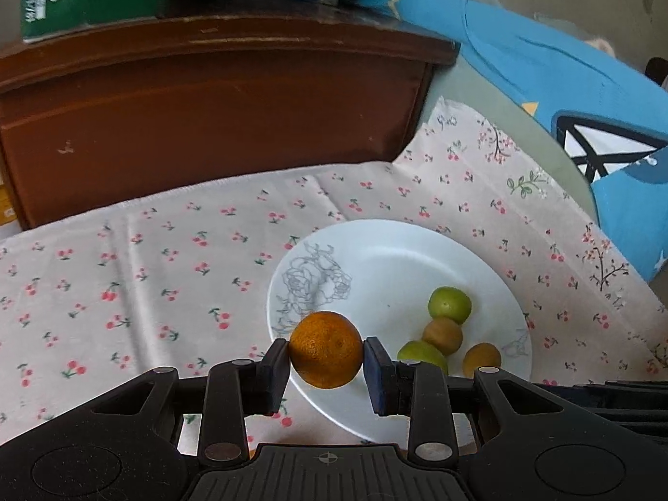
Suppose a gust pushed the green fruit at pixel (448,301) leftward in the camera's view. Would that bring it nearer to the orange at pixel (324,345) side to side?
yes
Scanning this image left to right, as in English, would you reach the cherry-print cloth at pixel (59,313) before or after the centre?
before
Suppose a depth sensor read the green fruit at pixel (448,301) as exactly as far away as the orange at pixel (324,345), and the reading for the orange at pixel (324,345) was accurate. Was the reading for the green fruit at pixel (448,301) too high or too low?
too low
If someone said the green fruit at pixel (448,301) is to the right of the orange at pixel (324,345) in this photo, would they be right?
yes
